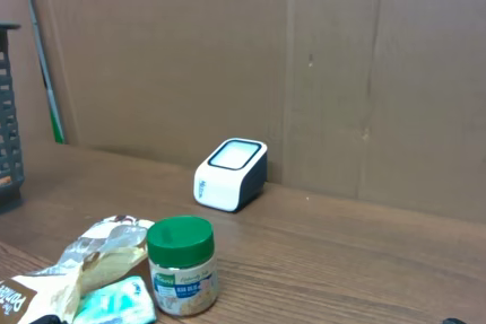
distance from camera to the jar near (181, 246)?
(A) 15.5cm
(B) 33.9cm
(B)
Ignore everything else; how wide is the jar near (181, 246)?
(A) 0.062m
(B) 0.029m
(A)
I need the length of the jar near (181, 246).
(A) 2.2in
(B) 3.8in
(B)
